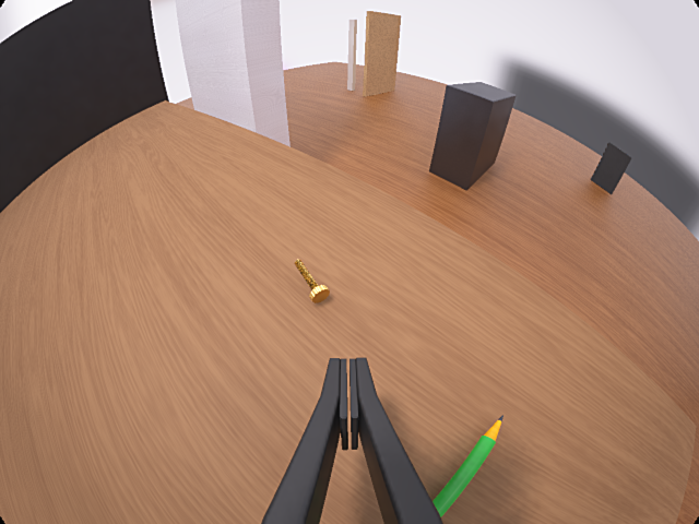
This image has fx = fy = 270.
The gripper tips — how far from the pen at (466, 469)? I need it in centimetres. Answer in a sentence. The gap between the jaw tips and the pen at (466, 469) is about 7.7 cm.
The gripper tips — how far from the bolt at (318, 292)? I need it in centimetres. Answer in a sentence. The gap between the jaw tips and the bolt at (318, 292) is about 6.5 cm.
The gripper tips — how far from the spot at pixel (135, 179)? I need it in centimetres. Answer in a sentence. The gap between the jaw tips and the spot at pixel (135, 179) is about 36.4 cm.
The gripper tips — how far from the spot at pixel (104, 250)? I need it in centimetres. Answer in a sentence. The gap between the jaw tips and the spot at pixel (104, 250) is about 26.0 cm.
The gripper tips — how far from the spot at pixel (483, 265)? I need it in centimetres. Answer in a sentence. The gap between the jaw tips and the spot at pixel (483, 265) is about 13.9 cm.
